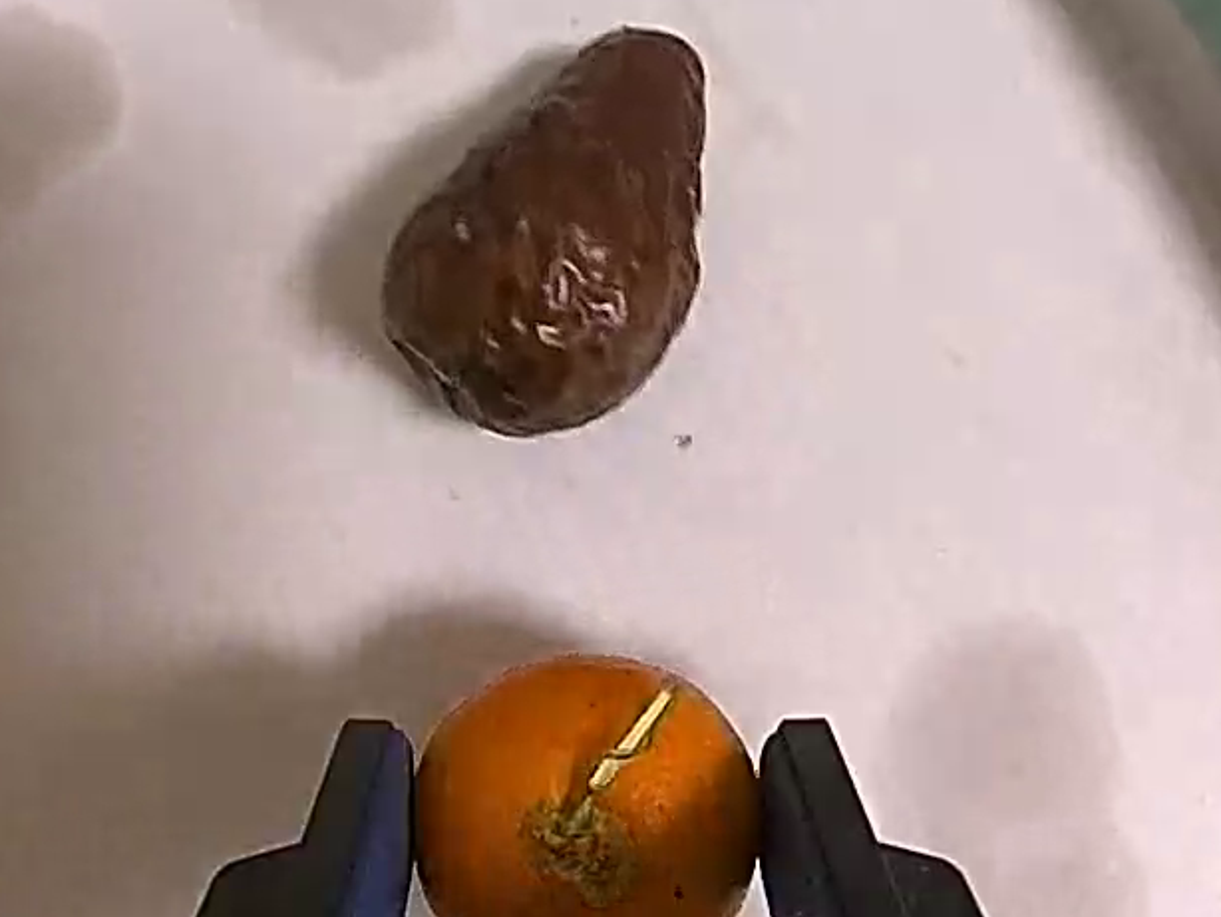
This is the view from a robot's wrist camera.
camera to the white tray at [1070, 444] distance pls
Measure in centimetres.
14.7
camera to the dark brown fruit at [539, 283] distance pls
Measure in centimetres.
12.7
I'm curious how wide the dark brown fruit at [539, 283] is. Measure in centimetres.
3.0
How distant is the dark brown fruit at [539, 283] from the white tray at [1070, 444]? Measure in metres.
0.072
